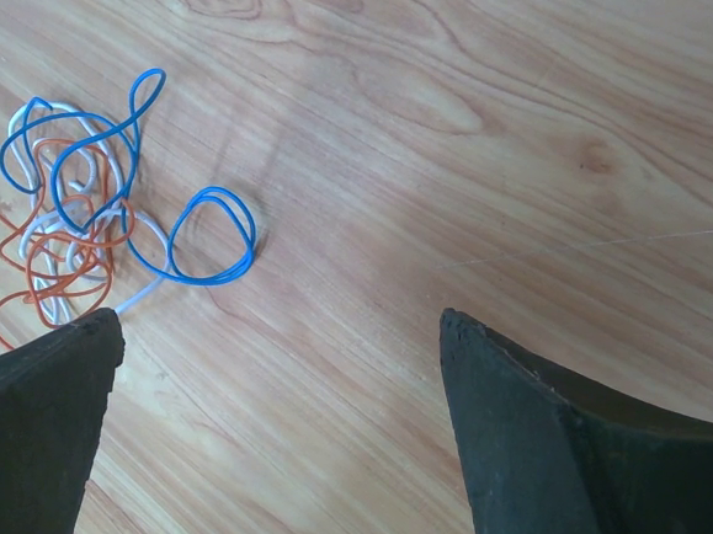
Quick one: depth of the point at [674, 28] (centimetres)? Around 13.1 cm.
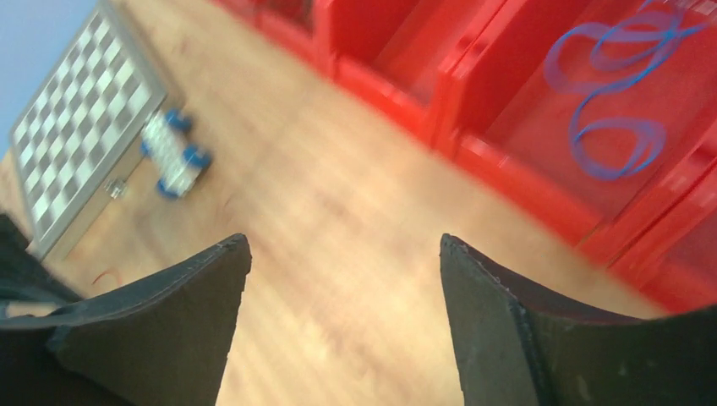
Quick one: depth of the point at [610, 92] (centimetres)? Around 23.0 cm.
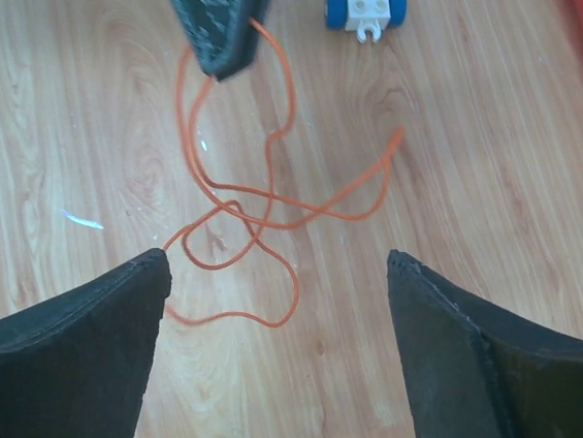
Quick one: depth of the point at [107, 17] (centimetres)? Around 35.0 cm.
